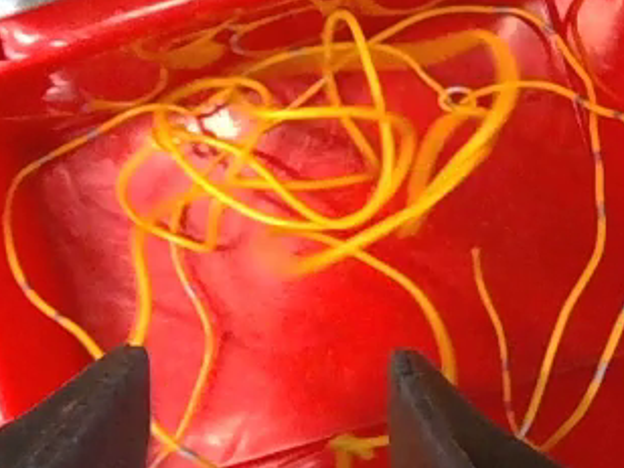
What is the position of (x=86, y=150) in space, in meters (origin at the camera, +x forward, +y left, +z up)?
(0.230, 0.059, 0.022)

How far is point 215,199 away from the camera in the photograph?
0.23m

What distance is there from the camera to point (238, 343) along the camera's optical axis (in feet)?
0.76

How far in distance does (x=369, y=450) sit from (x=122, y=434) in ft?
0.33

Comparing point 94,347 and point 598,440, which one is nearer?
point 598,440

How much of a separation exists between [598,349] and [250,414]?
92mm

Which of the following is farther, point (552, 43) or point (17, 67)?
point (552, 43)

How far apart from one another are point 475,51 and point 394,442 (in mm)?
123

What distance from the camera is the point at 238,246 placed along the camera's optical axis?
230mm

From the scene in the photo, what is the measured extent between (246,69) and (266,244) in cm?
4.5

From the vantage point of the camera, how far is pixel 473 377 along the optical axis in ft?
0.75

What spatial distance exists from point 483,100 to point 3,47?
0.12 m

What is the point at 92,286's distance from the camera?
0.762 feet

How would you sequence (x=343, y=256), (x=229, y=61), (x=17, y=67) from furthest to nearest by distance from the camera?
(x=343, y=256) > (x=229, y=61) > (x=17, y=67)

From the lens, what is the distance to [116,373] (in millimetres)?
124

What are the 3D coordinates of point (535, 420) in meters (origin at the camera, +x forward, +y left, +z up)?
(0.198, -0.050, -0.042)

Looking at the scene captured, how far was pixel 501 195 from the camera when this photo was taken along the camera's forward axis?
22.6 cm

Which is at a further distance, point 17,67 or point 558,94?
point 558,94

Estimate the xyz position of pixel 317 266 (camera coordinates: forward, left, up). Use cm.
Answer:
(22.9, -0.1, -0.9)

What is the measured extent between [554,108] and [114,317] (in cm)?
12.6

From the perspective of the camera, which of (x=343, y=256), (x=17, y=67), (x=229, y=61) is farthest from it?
(x=343, y=256)

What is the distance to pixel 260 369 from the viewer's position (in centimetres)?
23.1

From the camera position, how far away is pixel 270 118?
226 millimetres
